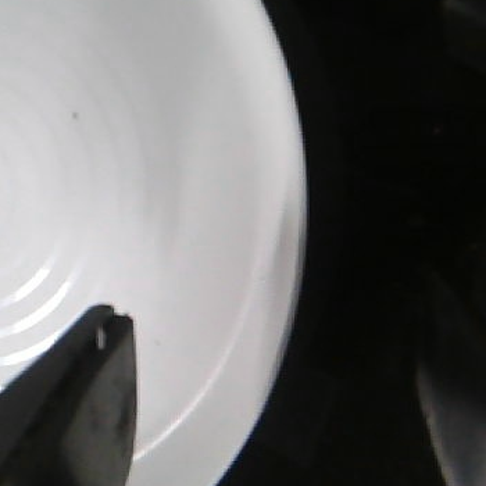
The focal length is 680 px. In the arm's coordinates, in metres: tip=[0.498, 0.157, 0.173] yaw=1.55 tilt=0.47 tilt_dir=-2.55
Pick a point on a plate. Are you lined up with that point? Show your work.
Plate: at (60, 122)
Where the gripper would land: (323, 309)
Error right in the picture ≈ -0.062 m
Error up in the picture ≈ 0.044 m
Picture right, in the arm's axes = (cos(yaw), sin(yaw)) = (cos(1.55), sin(1.55)) = (0.021, 1.000)
Picture up, in the arm's axes = (-sin(yaw), cos(yaw)) = (-1.000, 0.021)
Move = error right * picture right + error up * picture up = -0.062 * (0.021, 1.000) + 0.044 * (-1.000, 0.021) = (-0.045, -0.061) m
Goal = tip + move = (0.498, 0.157) + (-0.045, -0.061) = (0.453, 0.096) m
Length of the move = sqrt((-0.045)^2 + (-0.061)^2) = 0.076 m
Lined up (within 0.02 m)? 0.076 >= 0.02, so no
